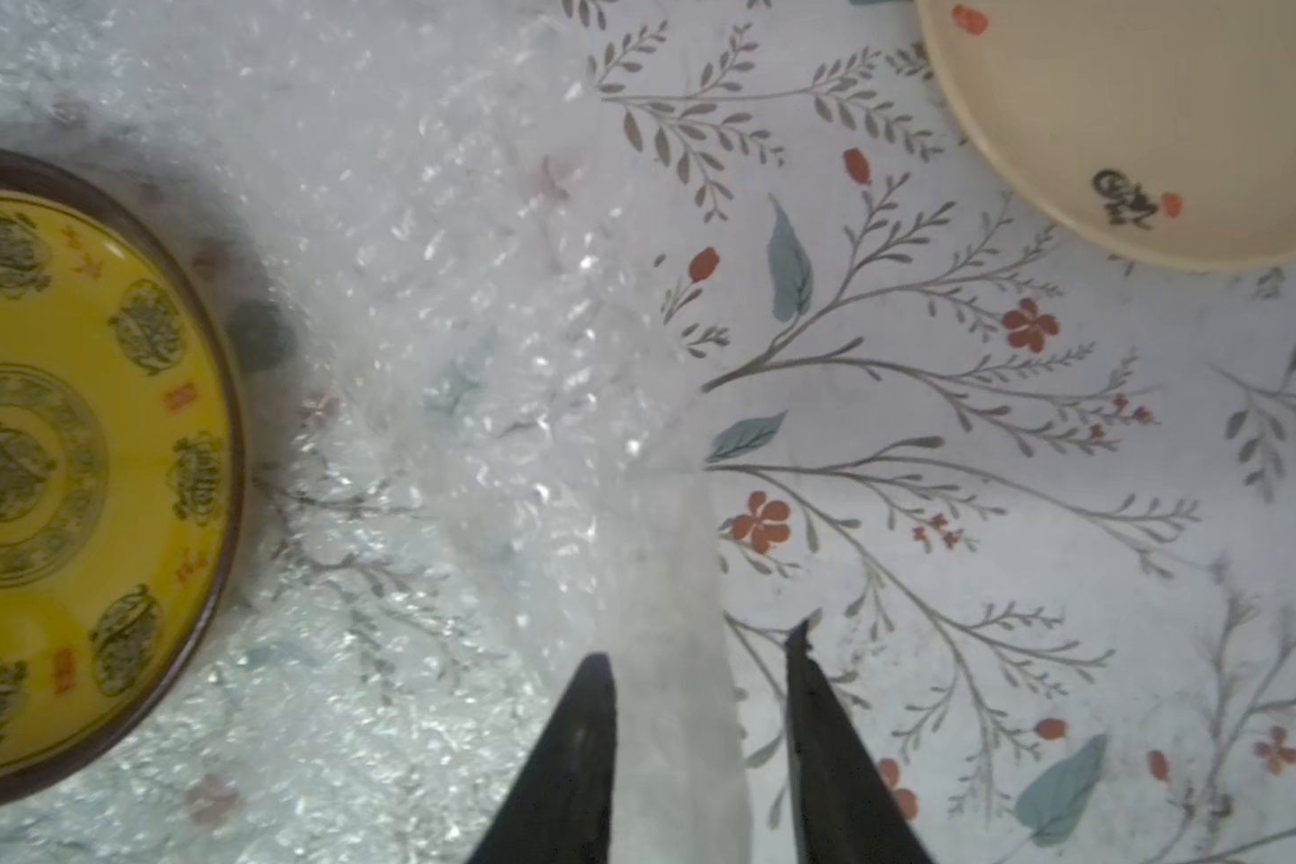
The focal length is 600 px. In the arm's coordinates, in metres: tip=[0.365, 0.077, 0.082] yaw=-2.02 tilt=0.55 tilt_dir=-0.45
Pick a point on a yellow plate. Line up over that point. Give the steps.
Yellow plate: at (46, 401)
Going straight down, the gripper lands at: (704, 573)
Offset right in the picture ≈ -0.184 m
Offset up in the picture ≈ 0.043 m
Picture right, in the arm's axes = (cos(yaw), sin(yaw)) = (cos(-2.02), sin(-2.02)) = (-0.434, -0.901)
Picture up, in the arm's axes = (-sin(yaw), cos(yaw)) = (0.901, -0.434)
Move = offset right · picture right + offset up · picture up = -0.184 · (-0.434, -0.901) + 0.043 · (0.901, -0.434) = (0.119, 0.147) m
Target = tip + move = (0.365, 0.077) + (0.119, 0.147) = (0.484, 0.224) m
Length of the move = √(0.119² + 0.147²) = 0.189 m
Already lined up (within 0.02 m)? 0.189 ≥ 0.02, so no
